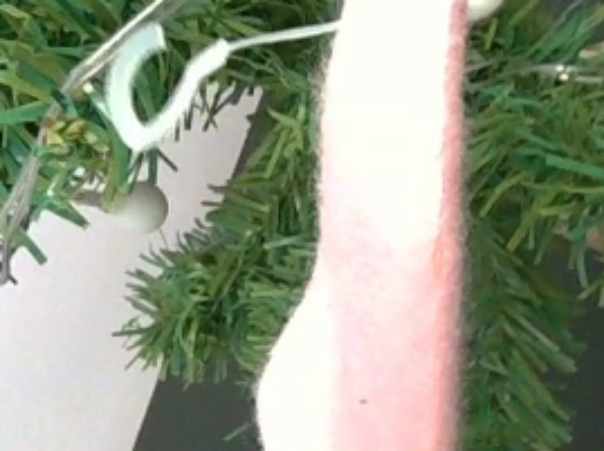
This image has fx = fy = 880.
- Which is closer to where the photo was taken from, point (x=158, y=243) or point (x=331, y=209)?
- Point (x=331, y=209).
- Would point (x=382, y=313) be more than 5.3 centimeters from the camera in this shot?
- Yes.
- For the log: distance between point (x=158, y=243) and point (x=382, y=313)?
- 61.0 centimeters.
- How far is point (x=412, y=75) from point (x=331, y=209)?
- 1.8 centimeters.
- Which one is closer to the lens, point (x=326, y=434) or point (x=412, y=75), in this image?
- Point (x=412, y=75).
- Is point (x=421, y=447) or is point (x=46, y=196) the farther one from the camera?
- Point (x=46, y=196).
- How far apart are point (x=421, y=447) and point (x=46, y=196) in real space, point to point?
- 8.8 centimeters.
